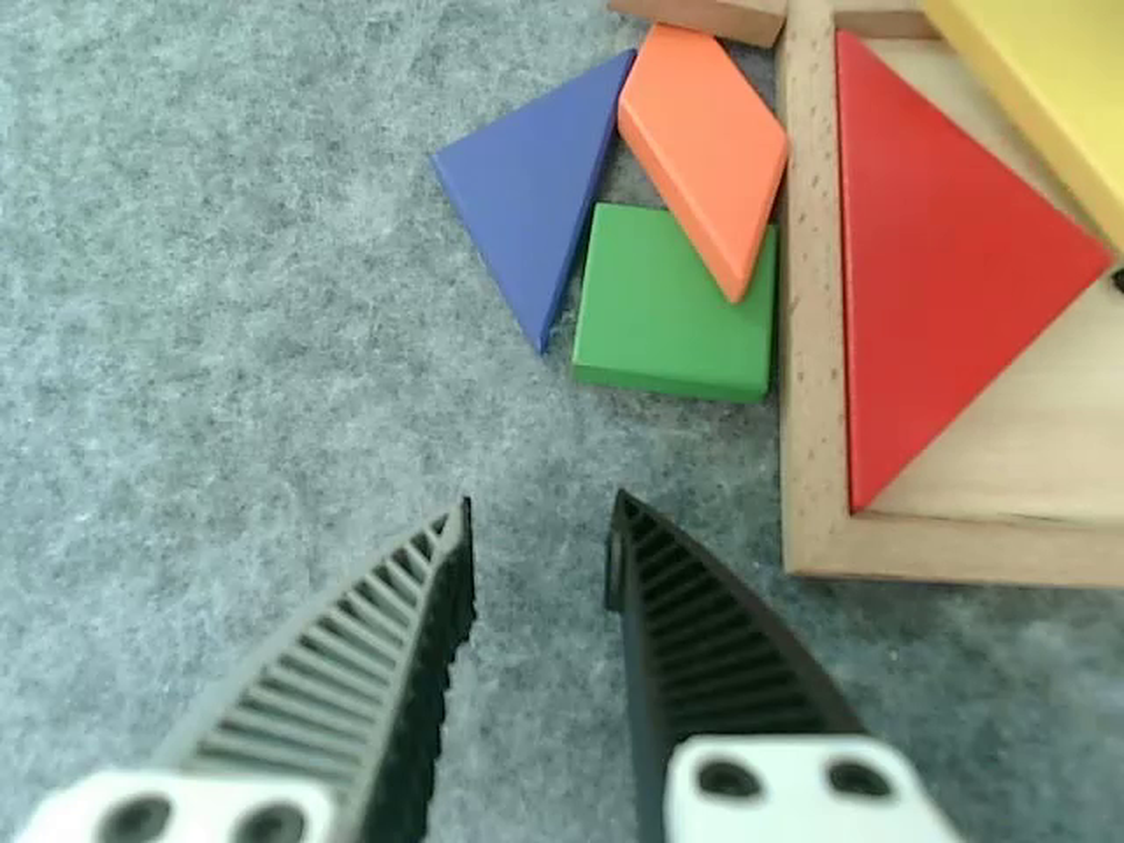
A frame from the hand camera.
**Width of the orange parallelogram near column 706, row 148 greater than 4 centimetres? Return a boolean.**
false

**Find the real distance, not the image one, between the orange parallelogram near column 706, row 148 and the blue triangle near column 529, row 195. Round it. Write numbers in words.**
three centimetres

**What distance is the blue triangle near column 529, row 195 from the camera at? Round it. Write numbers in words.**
fifteen centimetres

